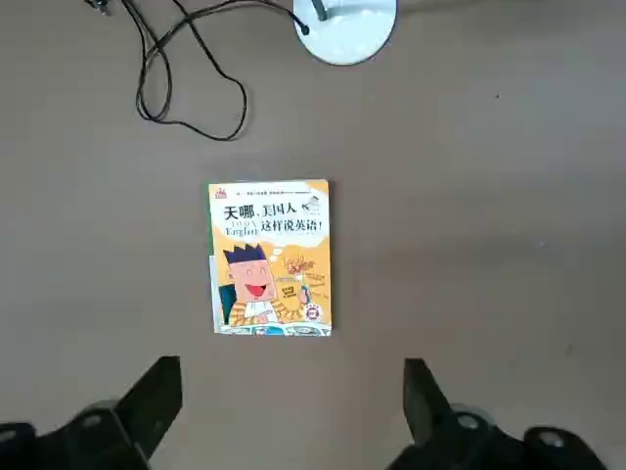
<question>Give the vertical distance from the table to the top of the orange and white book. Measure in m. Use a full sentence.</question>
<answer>Measured up from the table, the highest point of the orange and white book is at 0.031 m.</answer>
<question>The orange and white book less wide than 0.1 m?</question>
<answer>No.</answer>
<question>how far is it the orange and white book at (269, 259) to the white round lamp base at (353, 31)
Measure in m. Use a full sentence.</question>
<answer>The Euclidean distance from the orange and white book at (269, 259) to the white round lamp base at (353, 31) measures 0.344 m.</answer>
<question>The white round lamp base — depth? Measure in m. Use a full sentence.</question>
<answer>The white round lamp base sits 0.520 m from the camera.</answer>
